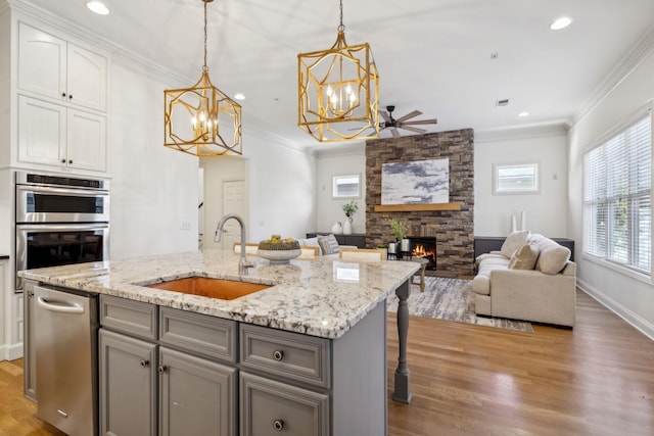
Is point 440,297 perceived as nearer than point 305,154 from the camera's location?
Yes

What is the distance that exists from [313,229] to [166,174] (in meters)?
4.81

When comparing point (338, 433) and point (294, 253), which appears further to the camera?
point (294, 253)

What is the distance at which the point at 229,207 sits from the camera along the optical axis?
6473mm

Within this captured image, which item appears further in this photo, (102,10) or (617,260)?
(617,260)

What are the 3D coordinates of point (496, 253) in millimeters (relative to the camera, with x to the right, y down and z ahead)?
(3133, 663, 5957)

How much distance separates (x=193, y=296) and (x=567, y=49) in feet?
14.2

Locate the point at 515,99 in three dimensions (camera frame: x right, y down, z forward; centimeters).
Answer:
(287, -181, 490)

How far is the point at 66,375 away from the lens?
163 centimetres

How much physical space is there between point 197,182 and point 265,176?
2.24 metres

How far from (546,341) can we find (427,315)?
117 centimetres

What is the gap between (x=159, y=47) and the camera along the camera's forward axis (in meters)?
3.45

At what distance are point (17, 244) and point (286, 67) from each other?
318cm

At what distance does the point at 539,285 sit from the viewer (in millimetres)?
3518

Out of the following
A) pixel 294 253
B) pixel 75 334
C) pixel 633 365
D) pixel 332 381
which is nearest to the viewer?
pixel 332 381

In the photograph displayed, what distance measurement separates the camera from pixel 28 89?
2693 millimetres

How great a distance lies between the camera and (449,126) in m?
6.39

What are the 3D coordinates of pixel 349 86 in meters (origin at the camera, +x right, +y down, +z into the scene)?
(0.13, -0.73, 1.79)

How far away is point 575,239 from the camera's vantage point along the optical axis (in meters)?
5.67

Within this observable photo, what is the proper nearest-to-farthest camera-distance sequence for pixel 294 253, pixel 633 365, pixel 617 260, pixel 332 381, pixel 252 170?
1. pixel 332 381
2. pixel 294 253
3. pixel 633 365
4. pixel 617 260
5. pixel 252 170

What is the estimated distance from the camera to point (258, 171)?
634 cm

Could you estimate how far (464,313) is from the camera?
12.8 feet

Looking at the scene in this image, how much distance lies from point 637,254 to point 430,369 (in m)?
2.88
